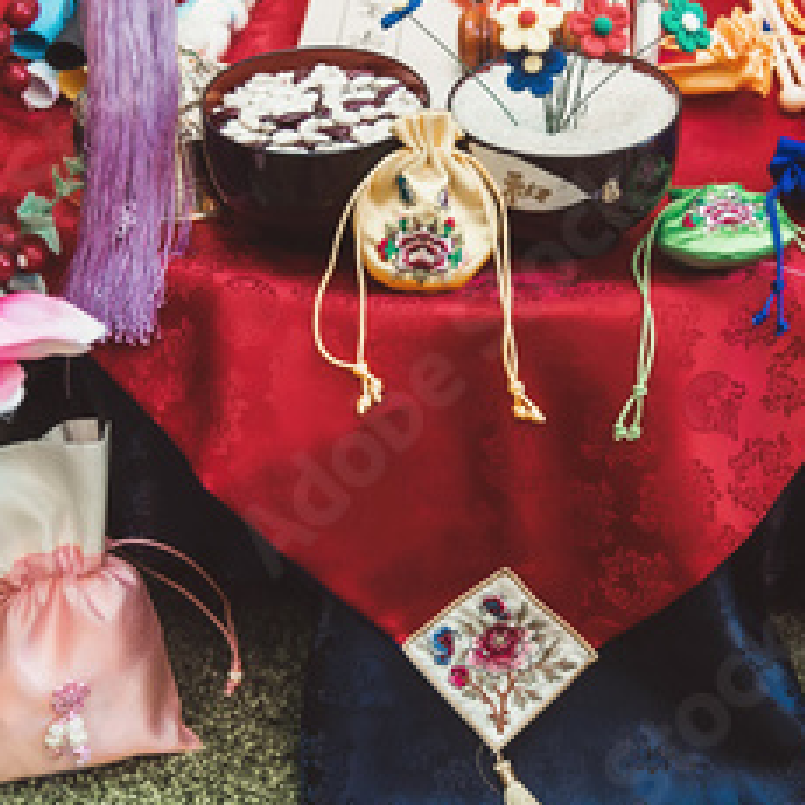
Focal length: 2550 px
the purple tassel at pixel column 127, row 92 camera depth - 1092 mm
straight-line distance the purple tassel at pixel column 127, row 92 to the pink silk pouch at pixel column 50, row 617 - 256 mm
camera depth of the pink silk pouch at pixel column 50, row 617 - 1184 mm
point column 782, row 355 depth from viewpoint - 1115 mm
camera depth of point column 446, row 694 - 1172 mm
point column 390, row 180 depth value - 1084 mm
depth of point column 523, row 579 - 1152 mm
